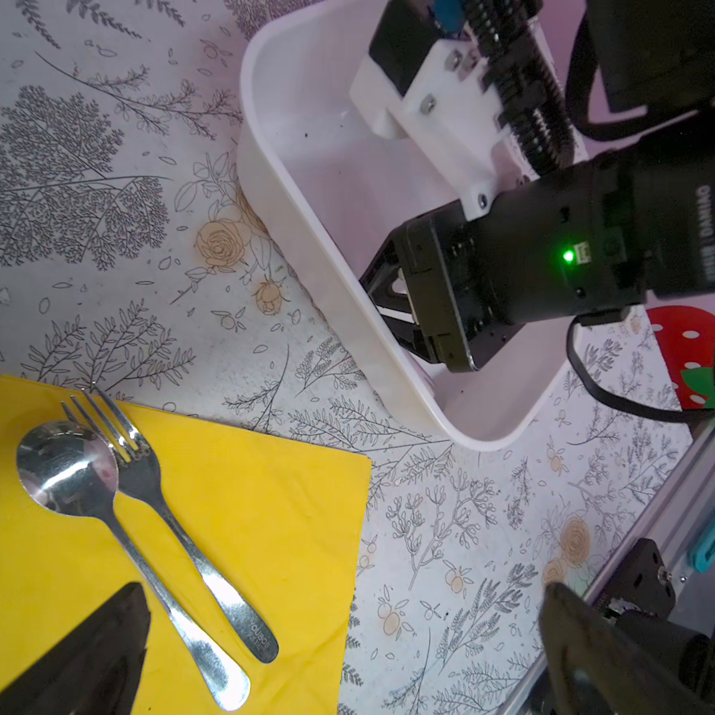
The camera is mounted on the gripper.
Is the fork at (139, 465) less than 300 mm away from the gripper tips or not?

yes

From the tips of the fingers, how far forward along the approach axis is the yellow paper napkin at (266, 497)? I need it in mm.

116 mm

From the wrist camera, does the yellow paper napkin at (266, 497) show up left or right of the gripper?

left

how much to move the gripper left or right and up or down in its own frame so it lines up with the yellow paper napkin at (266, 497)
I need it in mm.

45 mm left, then 74 mm down

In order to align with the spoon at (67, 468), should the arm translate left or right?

left

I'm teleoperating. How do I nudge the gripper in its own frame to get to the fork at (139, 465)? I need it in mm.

103 mm left, then 41 mm down, then 102 mm forward

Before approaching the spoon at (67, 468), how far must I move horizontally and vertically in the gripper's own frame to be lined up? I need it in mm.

121 mm left, then 25 mm down

